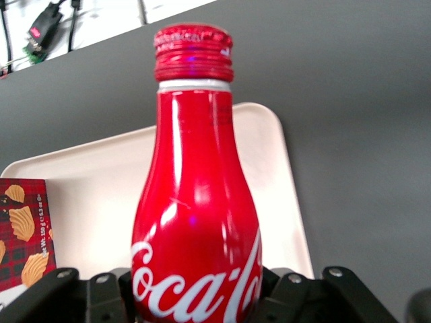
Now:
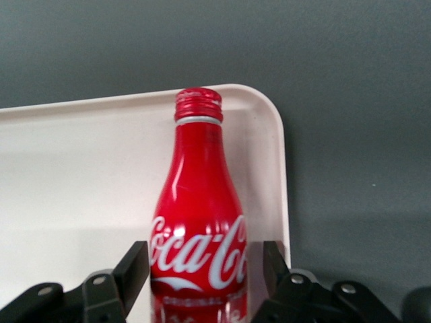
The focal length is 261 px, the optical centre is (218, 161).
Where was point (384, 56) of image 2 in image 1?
[335, 74]
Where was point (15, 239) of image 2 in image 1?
[119, 222]
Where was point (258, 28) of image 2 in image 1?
[255, 65]
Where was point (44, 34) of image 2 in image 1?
[111, 86]
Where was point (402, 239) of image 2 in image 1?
[358, 181]
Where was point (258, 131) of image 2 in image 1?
[265, 131]
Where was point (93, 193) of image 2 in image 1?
hidden
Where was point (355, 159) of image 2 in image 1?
[325, 139]
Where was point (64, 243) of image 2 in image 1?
hidden
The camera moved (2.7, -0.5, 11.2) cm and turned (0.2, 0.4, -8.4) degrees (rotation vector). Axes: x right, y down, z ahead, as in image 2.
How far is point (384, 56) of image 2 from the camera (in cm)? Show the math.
In image 1: (335, 74)
Lens distortion: small
Without the rotation = (335, 74) rotated by (-0.2, -0.4, 8.4) degrees = (344, 93)
Disparity in x = 344 − 384 = -40 px
Pixels from centre = 344 − 218 = 126 px
Depth = (focal length × move right − pixels from centre × move ahead) / disparity = (261 × 2.7 − 126 × 11.2) / (-40) = (704.7 − 1411.2) / (-40) = -706.5 / (-40) = 17.7 cm
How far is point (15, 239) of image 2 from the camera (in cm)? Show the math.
In image 1: (119, 222)
Lens distortion: small
Without the rotation = (119, 222) rotated by (-0.2, -0.4, 8.4) degrees = (109, 208)
Disparity in x = 109 − 15 = 94 px
Pixels from centre = 109 − 218 = -109 px
Depth = (focal length × move right − pixels from centre × move ahead) / disparity = (261 × 2.7 − (-109) × 11.2) / 94 = (704.7 − (-1220.8)) / 94 = 1925.5 / 94 = 20.5 cm
